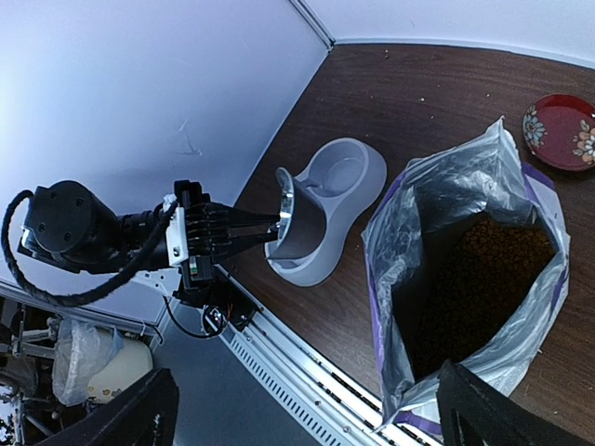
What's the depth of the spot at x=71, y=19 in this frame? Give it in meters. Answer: 0.435
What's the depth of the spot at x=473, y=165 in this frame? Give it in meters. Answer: 0.214
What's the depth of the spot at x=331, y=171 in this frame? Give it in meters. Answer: 0.640
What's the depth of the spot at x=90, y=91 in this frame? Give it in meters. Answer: 0.528
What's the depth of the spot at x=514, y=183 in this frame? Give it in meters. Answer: 0.187
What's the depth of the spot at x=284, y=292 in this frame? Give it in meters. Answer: 0.612
